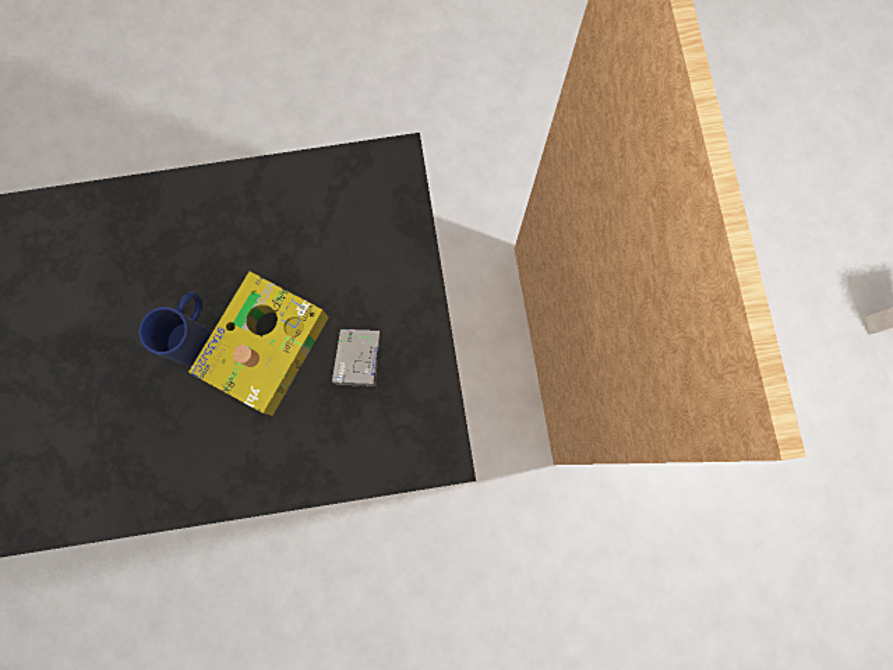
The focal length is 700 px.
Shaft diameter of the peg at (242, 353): 2.5 centimeters
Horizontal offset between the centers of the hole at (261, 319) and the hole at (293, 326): 4.8 centimeters
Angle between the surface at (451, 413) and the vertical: 90 deg
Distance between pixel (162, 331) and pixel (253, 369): 15.7 centimeters
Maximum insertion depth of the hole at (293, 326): 1.1 centimeters
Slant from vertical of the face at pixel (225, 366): 90 deg
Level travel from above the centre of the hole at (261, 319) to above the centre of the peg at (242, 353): 5.8 centimeters
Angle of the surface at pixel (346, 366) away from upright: 65 deg
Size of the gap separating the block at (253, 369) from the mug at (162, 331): 1.2 centimeters
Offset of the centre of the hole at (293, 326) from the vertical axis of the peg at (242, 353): 7.6 centimeters
